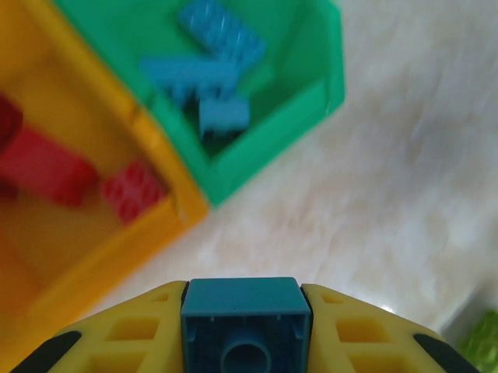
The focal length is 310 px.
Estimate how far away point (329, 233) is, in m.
0.226
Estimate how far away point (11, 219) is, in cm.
19.7
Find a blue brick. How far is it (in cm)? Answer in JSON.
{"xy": [244, 324], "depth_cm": 6.9}
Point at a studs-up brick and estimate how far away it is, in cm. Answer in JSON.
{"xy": [134, 190], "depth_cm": 19.2}
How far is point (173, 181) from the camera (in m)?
0.160
